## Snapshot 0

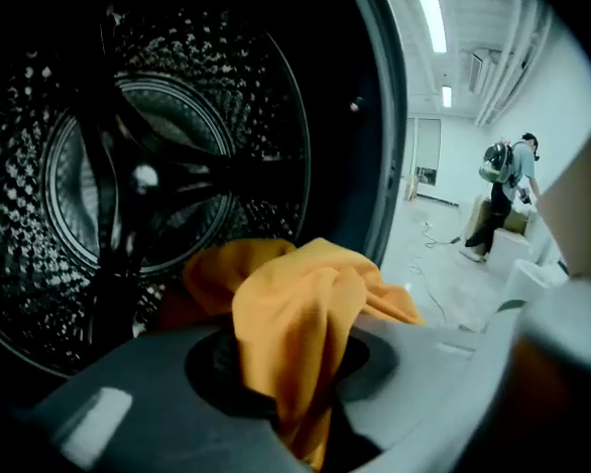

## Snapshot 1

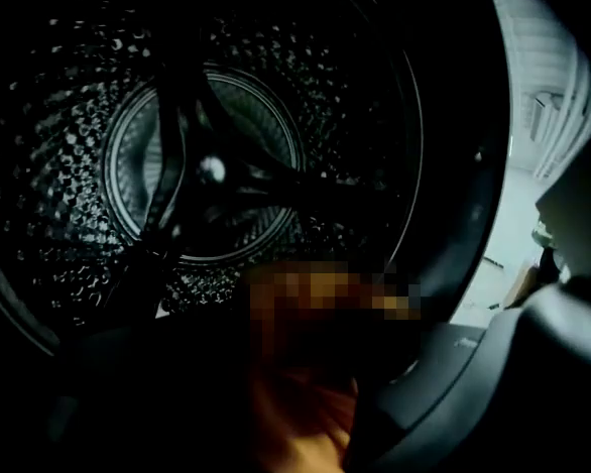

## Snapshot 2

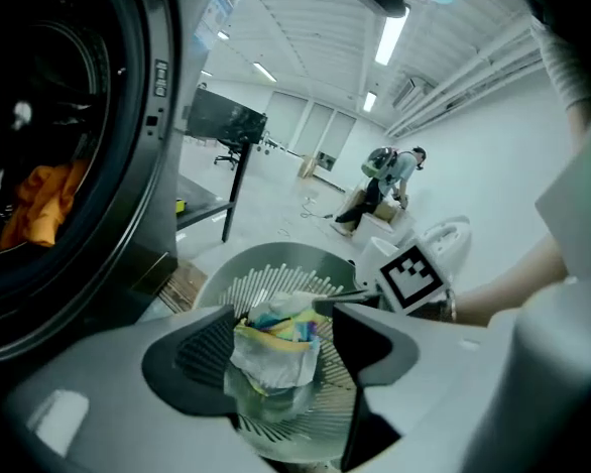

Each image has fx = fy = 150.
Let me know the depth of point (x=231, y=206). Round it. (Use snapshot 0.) 48 cm.
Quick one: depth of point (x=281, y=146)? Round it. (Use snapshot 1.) 42 cm.
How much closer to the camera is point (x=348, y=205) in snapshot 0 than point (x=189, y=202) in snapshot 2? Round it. 52 cm.
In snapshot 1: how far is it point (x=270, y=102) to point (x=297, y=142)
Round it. 14 cm.
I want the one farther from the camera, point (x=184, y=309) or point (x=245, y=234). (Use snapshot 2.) Point (x=245, y=234).
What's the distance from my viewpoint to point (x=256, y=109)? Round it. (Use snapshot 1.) 33 cm.
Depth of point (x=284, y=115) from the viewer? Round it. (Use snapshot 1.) 37 cm.
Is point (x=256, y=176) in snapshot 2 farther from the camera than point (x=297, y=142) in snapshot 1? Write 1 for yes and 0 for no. 1
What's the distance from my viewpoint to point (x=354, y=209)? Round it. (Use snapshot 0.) 15 cm.
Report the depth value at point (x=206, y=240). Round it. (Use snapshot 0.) 44 cm.
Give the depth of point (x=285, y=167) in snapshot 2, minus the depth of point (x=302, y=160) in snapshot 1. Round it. 236 cm.
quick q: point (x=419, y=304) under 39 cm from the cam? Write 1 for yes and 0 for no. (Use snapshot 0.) 0
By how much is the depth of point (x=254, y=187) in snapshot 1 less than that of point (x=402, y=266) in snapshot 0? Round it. 76 cm.
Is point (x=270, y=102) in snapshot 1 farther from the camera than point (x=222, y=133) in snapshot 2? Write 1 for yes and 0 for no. 0
